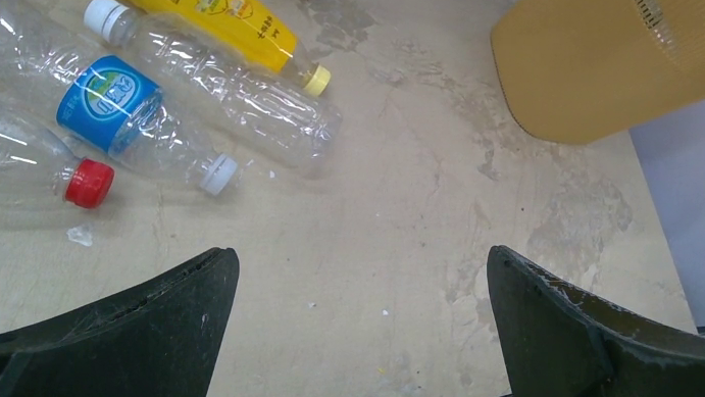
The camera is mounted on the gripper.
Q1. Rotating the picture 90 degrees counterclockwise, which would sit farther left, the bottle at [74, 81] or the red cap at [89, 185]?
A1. the bottle

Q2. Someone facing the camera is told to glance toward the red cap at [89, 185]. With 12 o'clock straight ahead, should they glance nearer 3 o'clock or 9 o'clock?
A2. 3 o'clock

